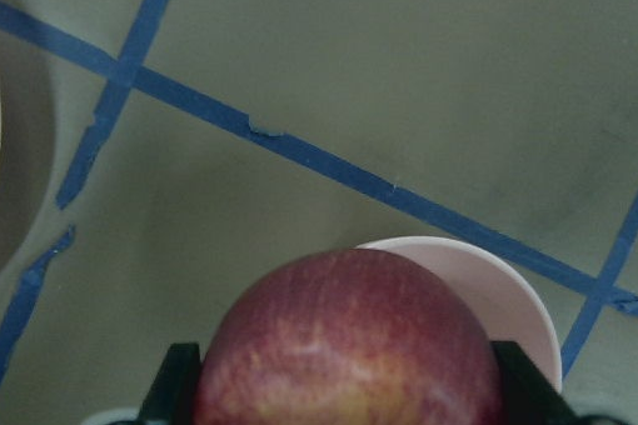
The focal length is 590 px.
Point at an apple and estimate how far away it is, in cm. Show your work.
Location: (348, 401)
Endpoints: (198, 390), (499, 390)
Span in pixels = 499 - 198 = 301 px
Real span ~ 6.7 cm
Distance from the camera = focal length * real span / span in pixels = 590 * 6.7 / 301 = 13.1 cm
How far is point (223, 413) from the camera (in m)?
0.125
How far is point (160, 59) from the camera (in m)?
0.243
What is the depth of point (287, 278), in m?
0.149
